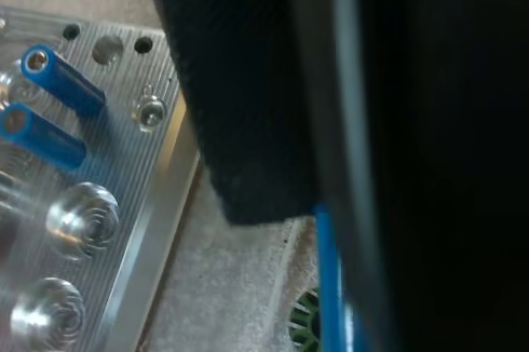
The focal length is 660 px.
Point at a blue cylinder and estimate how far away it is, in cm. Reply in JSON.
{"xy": [44, 67], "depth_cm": 31.0}
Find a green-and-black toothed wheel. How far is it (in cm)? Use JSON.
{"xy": [306, 324], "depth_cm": 33.0}
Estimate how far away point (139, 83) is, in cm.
35.4
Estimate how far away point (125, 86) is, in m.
0.35
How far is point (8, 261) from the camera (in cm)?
34.5
